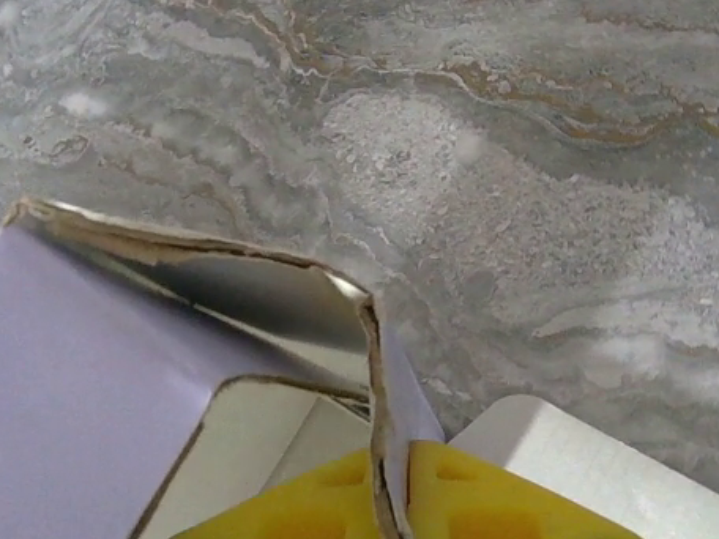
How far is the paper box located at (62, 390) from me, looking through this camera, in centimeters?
6.3
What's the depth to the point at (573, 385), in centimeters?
18.4
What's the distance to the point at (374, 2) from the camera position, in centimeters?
27.0
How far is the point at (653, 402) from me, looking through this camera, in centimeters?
17.5
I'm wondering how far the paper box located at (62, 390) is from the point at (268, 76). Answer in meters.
0.233
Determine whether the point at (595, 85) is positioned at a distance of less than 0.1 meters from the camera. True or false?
false
